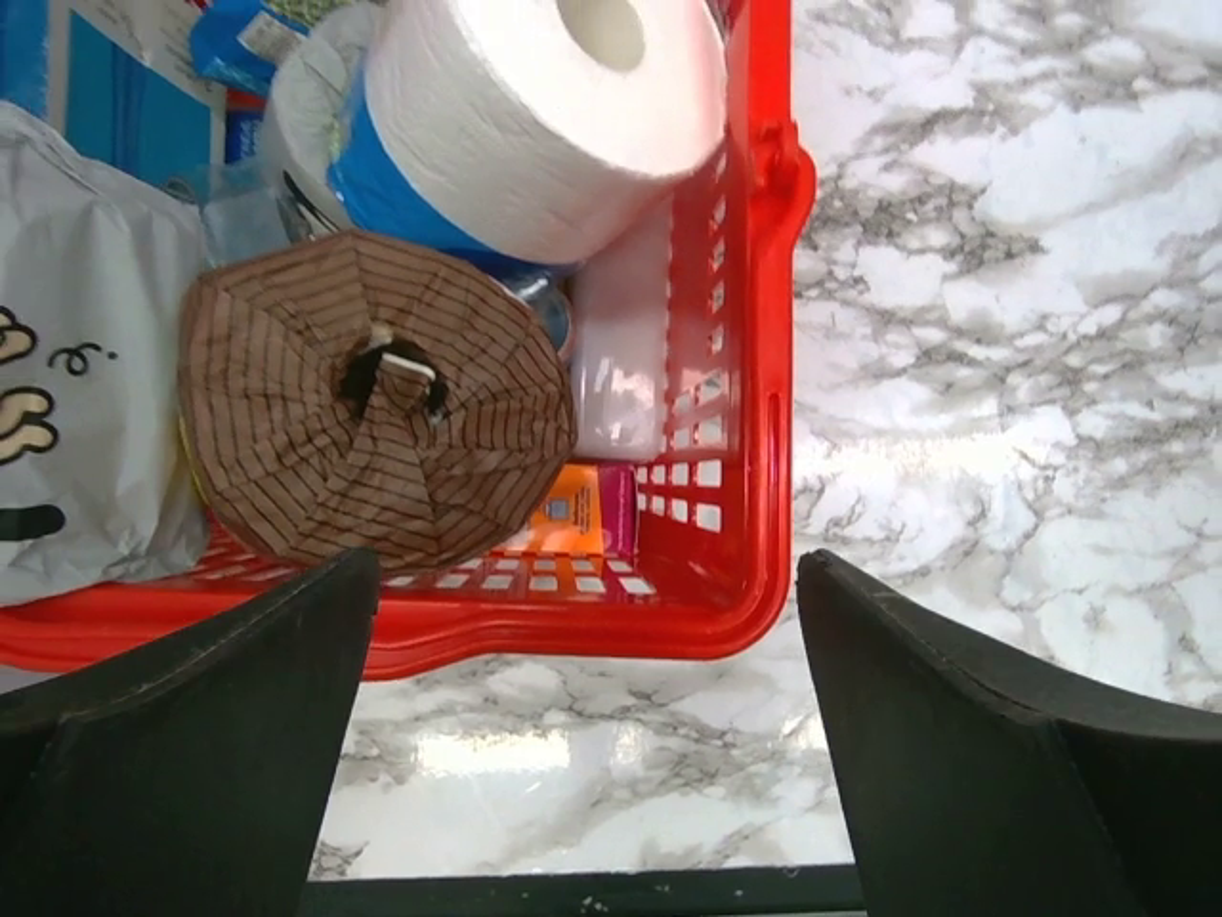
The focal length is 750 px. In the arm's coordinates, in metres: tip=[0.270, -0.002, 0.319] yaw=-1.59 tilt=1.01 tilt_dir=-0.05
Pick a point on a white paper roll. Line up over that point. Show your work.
White paper roll: at (520, 128)
Spot straight below the gripper: (581, 565)
Error right in the picture: about -0.018 m
Error up in the picture: about 0.125 m
Picture right, in the arm's axes = (cos(yaw), sin(yaw)) = (cos(-1.59), sin(-1.59)) = (-0.019, -1.000)
Picture up, in the arm's axes = (-sin(yaw), cos(yaw)) = (1.000, -0.019)
Move = error right * picture right + error up * picture up = -0.018 * (-0.019, -1.000) + 0.125 * (1.000, -0.019) = (0.125, 0.016) m
Target = tip + move = (0.270, -0.002) + (0.125, 0.016) = (0.395, 0.014) m
Distance to move = sqrt(0.125^2 + 0.016^2) = 0.126 m
Already lined up (within 0.02 m)? 0.126 >= 0.02, so no
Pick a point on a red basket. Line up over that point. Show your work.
Red basket: at (707, 587)
Spot straight below the gripper: (581, 565)
Error right in the picture: about 0.040 m
Error up in the picture: about -0.007 m
Picture right, in the arm's axes = (cos(yaw), sin(yaw)) = (cos(-1.59), sin(-1.59)) = (-0.019, -1.000)
Picture up, in the arm's axes = (-sin(yaw), cos(yaw)) = (1.000, -0.019)
Move = error right * picture right + error up * picture up = 0.040 * (-0.019, -1.000) + (-0.007) * (1.000, -0.019) = (-0.008, -0.040) m
Target = tip + move = (0.270, -0.002) + (-0.008, -0.040) = (0.262, -0.042) m
Distance to move = sqrt((-0.008)^2 + (-0.040)^2) = 0.041 m
Already lined up (within 0.02 m)? 0.041 >= 0.02, so no
